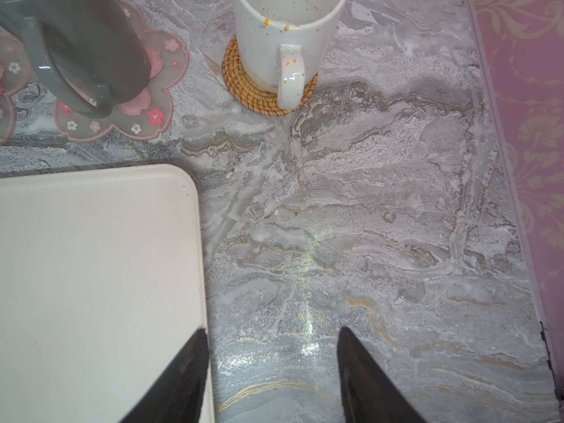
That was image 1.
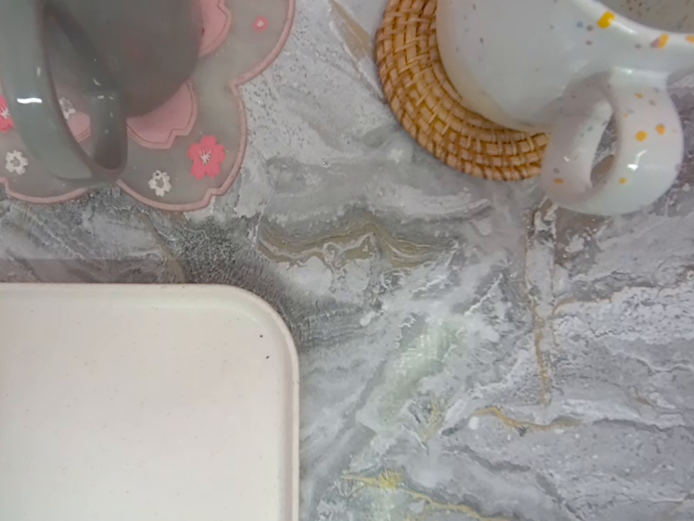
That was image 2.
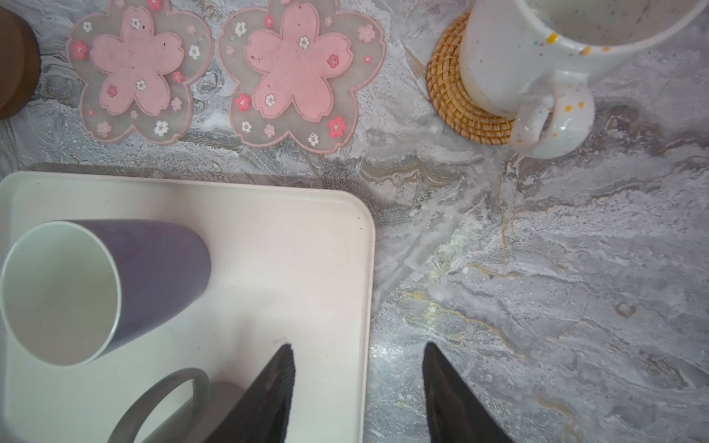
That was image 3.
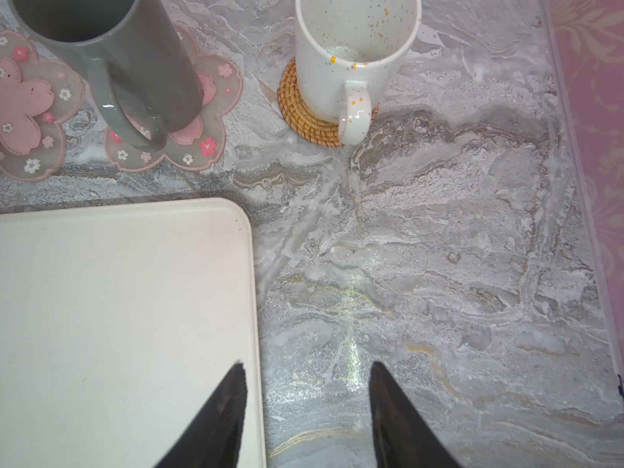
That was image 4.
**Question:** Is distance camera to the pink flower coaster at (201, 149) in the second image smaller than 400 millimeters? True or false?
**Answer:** true

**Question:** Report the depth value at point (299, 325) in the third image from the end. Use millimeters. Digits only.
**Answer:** 237

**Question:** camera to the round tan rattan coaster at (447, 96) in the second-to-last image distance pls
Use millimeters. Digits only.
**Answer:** 207

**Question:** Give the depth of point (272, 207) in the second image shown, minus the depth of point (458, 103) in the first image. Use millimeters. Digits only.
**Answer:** -54

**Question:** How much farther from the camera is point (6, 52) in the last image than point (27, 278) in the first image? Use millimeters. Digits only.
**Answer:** 42

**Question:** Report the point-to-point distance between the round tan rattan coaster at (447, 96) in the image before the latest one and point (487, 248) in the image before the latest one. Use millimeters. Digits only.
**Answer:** 123

